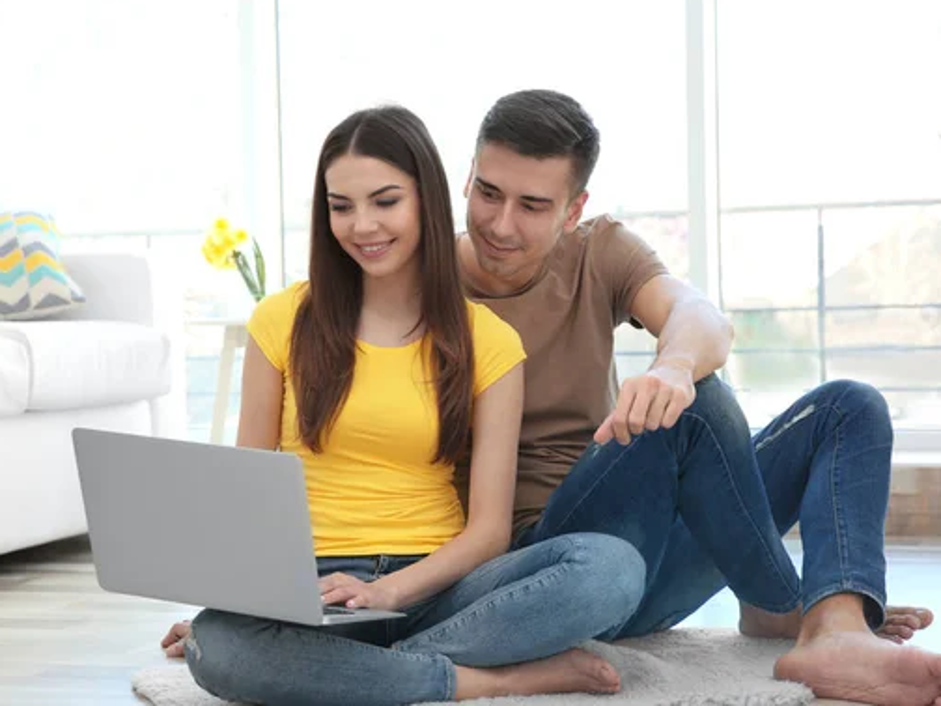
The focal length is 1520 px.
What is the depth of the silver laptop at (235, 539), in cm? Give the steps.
Edge pixels: (97, 578), (401, 615)
Actual size ~ 34.9 cm
Size in the image = sqrt((401 - 97)**2 + (615 - 578)**2) = 306 px
Depth = focal length * actual size / size in the image = 1520 * 34.9 / 306 = 173.4 cm
